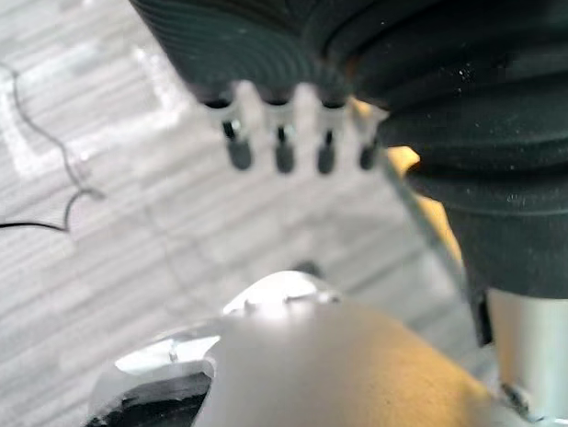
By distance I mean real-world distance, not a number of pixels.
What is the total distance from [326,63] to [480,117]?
4.4 cm

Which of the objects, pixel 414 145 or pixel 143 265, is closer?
pixel 414 145

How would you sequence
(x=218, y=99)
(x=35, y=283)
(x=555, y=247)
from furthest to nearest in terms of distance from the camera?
(x=35, y=283), (x=218, y=99), (x=555, y=247)

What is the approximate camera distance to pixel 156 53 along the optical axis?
0.73 m

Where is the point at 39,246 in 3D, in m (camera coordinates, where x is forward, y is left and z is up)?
(0.600, 0.512, -0.069)

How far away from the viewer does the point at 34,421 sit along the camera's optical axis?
50.3cm

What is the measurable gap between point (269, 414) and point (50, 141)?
82.5cm

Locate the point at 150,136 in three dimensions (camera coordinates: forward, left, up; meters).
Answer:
(0.669, 0.310, 0.178)

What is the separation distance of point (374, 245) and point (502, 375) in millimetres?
511

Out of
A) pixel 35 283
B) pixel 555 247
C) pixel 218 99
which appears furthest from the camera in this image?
pixel 35 283

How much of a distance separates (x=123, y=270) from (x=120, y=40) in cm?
58.8

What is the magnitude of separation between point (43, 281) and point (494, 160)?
760 millimetres

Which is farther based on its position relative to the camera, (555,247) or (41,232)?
(41,232)

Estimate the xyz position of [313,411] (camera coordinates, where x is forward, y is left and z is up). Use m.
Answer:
(0.090, -0.010, -0.066)

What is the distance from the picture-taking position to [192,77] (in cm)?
10.1

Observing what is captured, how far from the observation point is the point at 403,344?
126 millimetres

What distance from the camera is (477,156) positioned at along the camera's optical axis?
5.7 centimetres

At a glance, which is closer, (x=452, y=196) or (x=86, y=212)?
(x=452, y=196)

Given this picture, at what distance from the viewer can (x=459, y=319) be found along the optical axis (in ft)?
1.74

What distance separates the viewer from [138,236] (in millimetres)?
602

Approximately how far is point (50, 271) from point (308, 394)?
69.0 cm

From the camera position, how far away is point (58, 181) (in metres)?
0.64

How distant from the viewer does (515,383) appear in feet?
0.26
